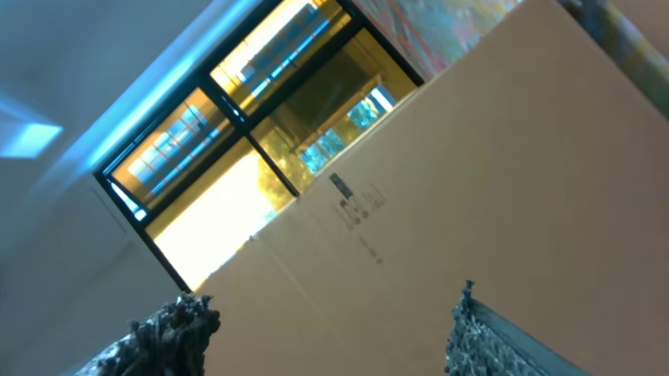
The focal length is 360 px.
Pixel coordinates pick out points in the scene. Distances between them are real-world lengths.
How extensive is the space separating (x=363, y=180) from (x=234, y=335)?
19.86 inches

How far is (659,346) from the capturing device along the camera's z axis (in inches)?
27.73

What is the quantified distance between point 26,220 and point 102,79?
4.748ft

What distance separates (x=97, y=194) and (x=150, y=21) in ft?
5.099

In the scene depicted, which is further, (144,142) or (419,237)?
(144,142)

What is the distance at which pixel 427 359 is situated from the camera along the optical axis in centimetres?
79.9

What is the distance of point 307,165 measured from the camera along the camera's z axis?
2.969 meters

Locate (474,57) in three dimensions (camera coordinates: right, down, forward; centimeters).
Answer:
(29.3, -27.4, 73.7)

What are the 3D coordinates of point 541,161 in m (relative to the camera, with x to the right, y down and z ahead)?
(0.429, -0.054, 0.730)

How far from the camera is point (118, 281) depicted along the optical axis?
9.786 ft

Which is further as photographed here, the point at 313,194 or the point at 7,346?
the point at 7,346

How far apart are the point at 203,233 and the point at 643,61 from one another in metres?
3.018

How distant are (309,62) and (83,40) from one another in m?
1.609

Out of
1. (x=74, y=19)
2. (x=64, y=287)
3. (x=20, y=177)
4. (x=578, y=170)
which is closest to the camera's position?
(x=578, y=170)

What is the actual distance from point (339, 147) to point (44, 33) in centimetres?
213.9

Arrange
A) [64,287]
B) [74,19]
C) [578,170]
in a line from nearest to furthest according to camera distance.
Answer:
1. [578,170]
2. [74,19]
3. [64,287]

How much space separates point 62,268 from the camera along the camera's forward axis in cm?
303.7

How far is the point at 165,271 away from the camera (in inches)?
116.13

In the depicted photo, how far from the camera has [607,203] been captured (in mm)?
713

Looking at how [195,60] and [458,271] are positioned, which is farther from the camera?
[195,60]

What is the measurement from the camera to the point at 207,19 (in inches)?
103.18

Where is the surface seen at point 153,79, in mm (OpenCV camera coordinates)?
(-1400, -843, 2707)

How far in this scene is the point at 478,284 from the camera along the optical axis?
77.0cm
